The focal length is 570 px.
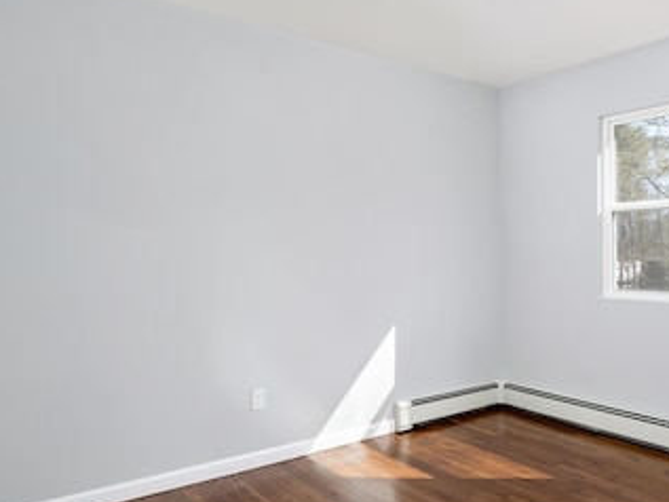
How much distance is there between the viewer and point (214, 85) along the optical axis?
10.9 ft

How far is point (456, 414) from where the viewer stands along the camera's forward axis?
13.5 ft

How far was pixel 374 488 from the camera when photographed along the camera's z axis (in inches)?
117

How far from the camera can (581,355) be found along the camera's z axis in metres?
3.70

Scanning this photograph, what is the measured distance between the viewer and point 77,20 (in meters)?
3.03

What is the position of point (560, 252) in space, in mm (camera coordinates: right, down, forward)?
(1630, 7, 3863)

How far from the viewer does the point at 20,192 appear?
2.92m

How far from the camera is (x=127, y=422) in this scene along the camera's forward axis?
3.11 m

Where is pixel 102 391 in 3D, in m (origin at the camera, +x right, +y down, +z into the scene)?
(-1.05, 0.67, 3.06)

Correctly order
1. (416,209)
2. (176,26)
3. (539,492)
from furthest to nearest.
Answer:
1. (416,209)
2. (176,26)
3. (539,492)

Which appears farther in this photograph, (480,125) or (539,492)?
(480,125)

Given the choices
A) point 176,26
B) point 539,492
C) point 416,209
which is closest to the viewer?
point 539,492

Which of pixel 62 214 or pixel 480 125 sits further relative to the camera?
pixel 480 125

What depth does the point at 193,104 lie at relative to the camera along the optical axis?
3.27 m

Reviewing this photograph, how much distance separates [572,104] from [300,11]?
1.92m

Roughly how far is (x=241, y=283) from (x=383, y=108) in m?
1.48

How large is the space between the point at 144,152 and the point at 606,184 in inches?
110

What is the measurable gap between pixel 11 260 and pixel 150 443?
3.55 ft

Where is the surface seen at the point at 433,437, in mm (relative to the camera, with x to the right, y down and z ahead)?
(674, 1226, 3699)

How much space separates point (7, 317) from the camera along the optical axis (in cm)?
289

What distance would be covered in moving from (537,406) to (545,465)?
0.96 m

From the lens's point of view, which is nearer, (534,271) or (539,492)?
(539,492)

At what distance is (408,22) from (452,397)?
2.54m
